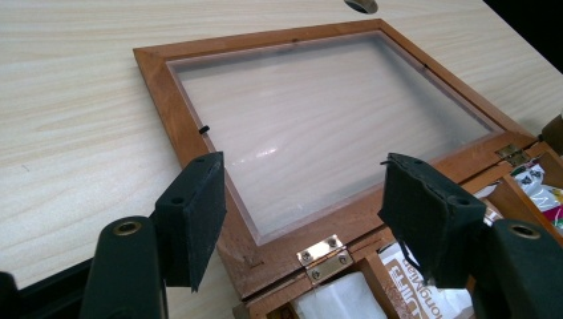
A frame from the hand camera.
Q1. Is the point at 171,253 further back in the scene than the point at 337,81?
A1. No

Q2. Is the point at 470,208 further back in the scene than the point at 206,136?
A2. No

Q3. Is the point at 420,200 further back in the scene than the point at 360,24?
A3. No

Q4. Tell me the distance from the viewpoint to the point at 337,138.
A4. Its depth is about 24.0 cm.

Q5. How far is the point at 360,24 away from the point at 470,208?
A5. Around 28.3 cm.

